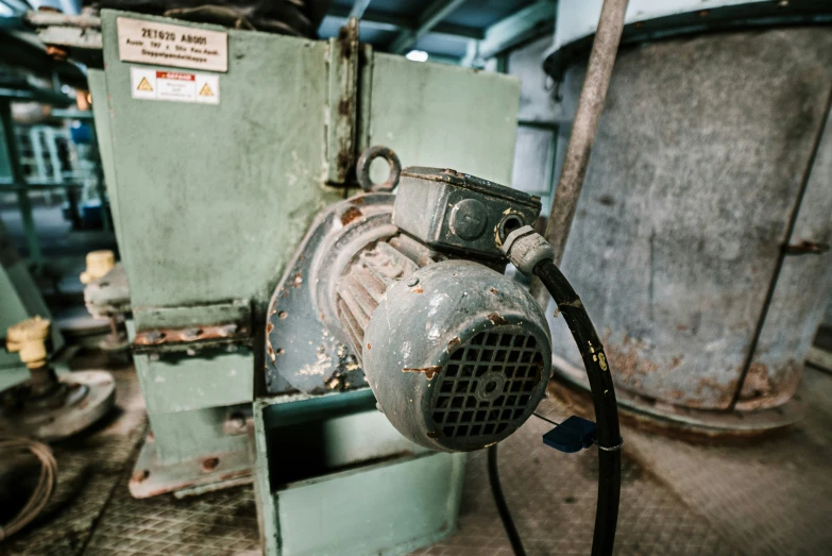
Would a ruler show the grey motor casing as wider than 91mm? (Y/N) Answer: Y
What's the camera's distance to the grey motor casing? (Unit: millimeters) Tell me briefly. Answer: Roughly 378mm.
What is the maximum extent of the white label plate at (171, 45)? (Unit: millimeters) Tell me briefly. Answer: It comes to about 128mm.
